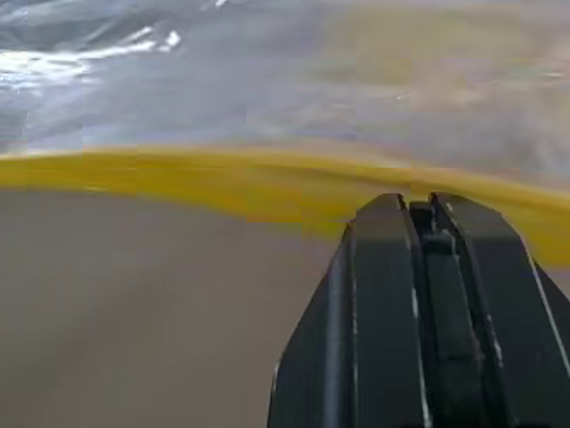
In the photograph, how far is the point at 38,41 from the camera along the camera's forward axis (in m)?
0.154

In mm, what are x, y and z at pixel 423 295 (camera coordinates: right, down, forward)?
(15, 8, 70)

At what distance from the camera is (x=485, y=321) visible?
0.211 ft

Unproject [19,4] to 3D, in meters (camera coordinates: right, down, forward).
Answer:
(-0.064, -0.051, 0.164)

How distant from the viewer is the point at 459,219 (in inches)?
3.10

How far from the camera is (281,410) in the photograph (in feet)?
0.207

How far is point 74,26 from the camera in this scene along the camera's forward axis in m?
0.159

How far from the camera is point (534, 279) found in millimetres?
68

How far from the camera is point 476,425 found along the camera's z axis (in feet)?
0.198

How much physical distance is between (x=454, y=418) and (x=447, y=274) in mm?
16

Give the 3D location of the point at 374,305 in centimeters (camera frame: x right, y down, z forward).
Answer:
(0.9, 0.9, 6.7)

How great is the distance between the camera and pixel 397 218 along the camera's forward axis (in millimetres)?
82

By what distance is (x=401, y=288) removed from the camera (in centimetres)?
6.8
